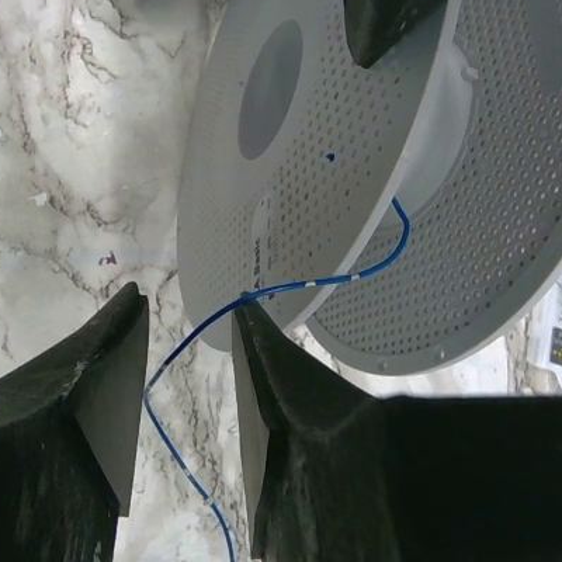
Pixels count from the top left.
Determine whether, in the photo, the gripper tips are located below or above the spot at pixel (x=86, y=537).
above
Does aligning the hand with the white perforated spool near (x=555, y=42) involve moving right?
yep
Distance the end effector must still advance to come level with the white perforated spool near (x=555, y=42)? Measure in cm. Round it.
6 cm
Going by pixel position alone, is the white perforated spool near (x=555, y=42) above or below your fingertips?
above
